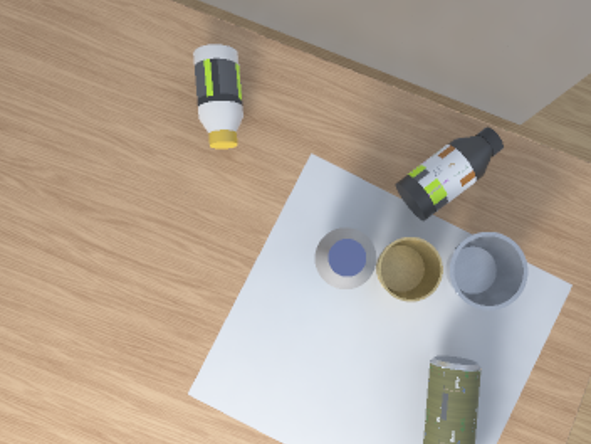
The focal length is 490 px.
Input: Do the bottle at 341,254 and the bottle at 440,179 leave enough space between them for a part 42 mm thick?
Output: Yes
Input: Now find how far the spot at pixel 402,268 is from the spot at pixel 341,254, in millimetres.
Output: 182
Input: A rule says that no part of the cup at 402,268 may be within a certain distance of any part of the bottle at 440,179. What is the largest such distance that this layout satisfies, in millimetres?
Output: 26
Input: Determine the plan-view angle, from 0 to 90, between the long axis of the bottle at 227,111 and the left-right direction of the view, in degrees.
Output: 85
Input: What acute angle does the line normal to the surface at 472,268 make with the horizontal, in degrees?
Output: 90
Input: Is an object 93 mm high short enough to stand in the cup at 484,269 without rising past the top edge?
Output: No
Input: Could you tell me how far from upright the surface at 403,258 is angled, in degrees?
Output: 89
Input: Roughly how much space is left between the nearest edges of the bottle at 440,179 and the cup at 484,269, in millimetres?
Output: 42
